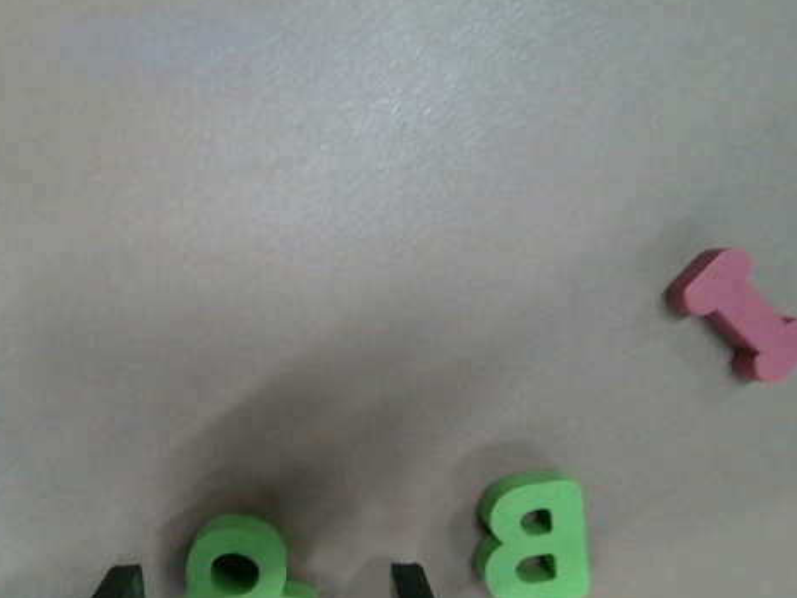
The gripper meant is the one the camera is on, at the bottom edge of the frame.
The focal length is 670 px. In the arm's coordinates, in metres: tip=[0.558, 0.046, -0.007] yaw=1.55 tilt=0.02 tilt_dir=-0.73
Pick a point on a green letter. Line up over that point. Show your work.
Green letter: at (244, 571)
Spot straight below the gripper: (266, 591)
Gap right in the picture ≈ -0.005 m
Gap up in the picture ≈ 0.005 m
Picture right, in the arm's axes = (cos(yaw), sin(yaw)) = (cos(1.55), sin(1.55)) = (0.021, 1.000)
Picture up, in the arm's axes = (-sin(yaw), cos(yaw)) = (-1.000, 0.021)
Move = gap right · picture right + gap up · picture up = -0.005 · (0.021, 1.000) + 0.005 · (-1.000, 0.021) = (-0.005, -0.005) m
Goal = tip + move = (0.558, 0.046) + (-0.005, -0.005) = (0.553, 0.041) m
Length of the move = √((-0.005)² + (-0.005)²) = 0.007 m
Lined up to begin with (within 0.02 m)? 0.007 < 0.02, so yes
